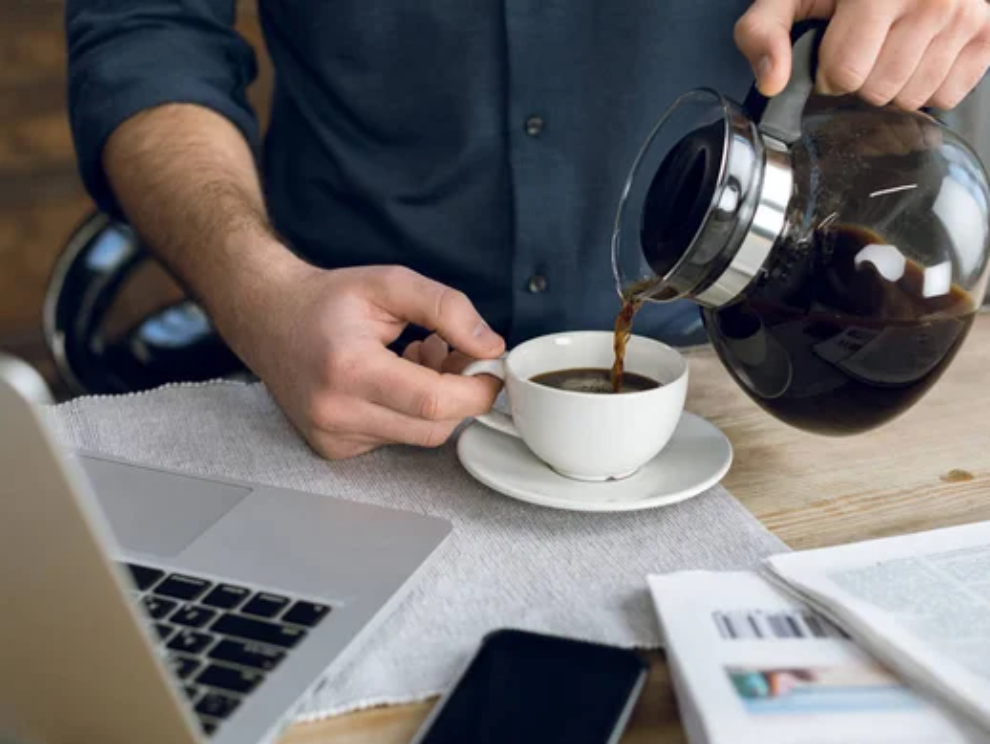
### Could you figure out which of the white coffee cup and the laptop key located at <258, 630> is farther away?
the white coffee cup

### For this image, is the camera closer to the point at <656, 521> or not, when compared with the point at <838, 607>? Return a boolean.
false

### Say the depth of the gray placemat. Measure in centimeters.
86.3 cm

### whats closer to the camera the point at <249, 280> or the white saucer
the white saucer

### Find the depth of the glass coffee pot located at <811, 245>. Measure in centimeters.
85.6 cm

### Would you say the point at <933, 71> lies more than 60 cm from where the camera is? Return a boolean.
true

